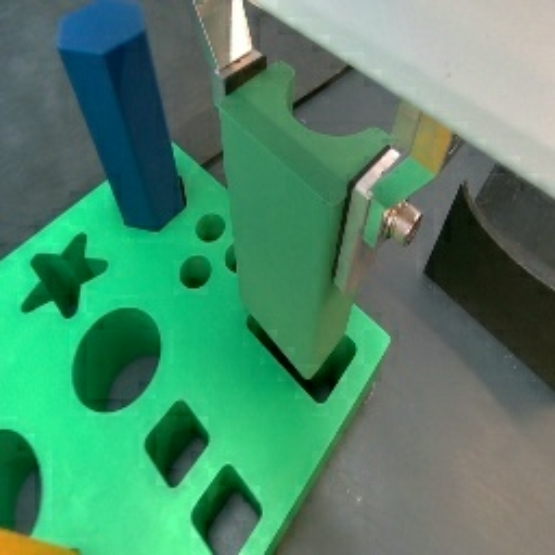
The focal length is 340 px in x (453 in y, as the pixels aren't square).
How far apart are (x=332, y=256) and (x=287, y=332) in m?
0.057

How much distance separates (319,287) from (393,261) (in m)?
0.188

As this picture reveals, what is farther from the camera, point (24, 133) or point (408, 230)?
point (24, 133)

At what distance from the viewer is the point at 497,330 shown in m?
0.260

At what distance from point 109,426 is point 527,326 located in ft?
0.916

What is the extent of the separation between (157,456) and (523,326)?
0.844ft

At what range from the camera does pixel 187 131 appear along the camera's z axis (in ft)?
1.110

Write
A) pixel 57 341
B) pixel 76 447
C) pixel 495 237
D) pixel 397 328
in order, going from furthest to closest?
pixel 397 328
pixel 495 237
pixel 57 341
pixel 76 447

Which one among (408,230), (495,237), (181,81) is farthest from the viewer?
(181,81)

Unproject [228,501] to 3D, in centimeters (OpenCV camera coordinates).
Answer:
(-2.6, 10.4, 21.1)

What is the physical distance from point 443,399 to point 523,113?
0.711 feet

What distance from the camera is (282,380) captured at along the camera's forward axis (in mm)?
197

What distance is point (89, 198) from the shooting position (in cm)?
26.6

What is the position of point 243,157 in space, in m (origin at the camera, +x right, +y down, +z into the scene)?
(-0.010, -0.036, 0.131)

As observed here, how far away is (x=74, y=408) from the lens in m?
0.190

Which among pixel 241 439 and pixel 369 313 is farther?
pixel 369 313

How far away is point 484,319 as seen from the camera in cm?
26.5

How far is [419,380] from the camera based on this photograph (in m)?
0.248

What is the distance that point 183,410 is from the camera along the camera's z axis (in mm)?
200

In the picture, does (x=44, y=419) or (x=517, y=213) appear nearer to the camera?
(x=44, y=419)

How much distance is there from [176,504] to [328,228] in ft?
0.423

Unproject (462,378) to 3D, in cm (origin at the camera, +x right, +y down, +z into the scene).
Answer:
(14.2, 5.5, 24.9)

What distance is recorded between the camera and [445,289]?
0.927ft
